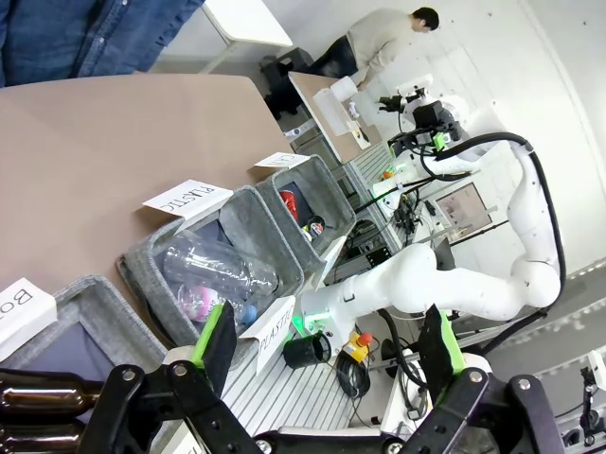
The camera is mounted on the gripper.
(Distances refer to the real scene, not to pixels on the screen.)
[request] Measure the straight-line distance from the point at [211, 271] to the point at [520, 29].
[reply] 365.1 cm
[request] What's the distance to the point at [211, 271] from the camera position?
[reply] 60.3 cm
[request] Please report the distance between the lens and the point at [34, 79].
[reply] 46.7 cm
